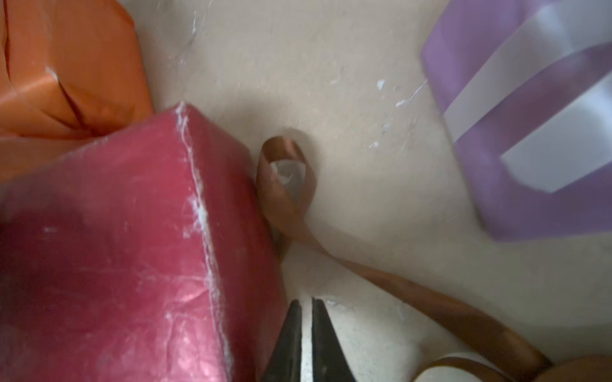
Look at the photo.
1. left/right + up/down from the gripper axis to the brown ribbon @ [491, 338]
Right: 10.7 cm / down: 3.8 cm.
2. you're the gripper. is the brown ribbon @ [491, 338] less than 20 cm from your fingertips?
Yes.
